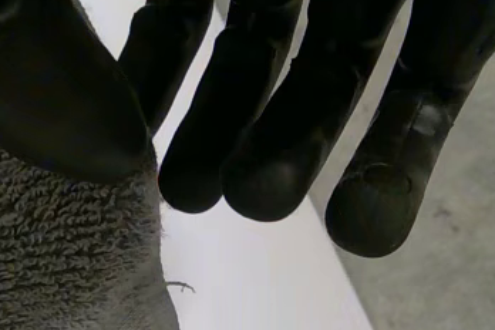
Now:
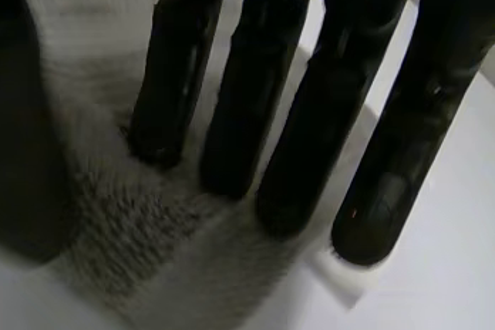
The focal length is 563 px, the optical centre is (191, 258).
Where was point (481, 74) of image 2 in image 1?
[307, 200]
